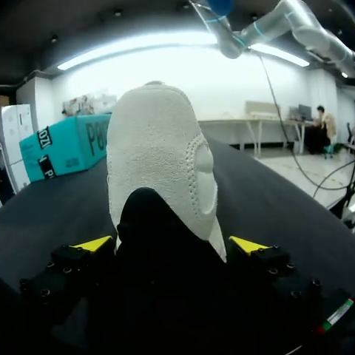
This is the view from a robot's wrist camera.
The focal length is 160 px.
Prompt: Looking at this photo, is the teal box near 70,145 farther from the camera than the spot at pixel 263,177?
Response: yes

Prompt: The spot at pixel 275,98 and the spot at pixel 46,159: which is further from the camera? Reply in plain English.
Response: I'd go with the spot at pixel 275,98.

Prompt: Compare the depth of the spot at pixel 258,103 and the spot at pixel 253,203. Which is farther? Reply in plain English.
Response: the spot at pixel 258,103

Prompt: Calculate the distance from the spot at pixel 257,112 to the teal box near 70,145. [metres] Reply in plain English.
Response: About 3.50 m.

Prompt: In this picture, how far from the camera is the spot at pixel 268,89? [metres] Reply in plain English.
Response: Roughly 2.73 m from the viewpoint.

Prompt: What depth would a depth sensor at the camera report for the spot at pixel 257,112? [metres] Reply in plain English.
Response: Depth: 2.88 m.

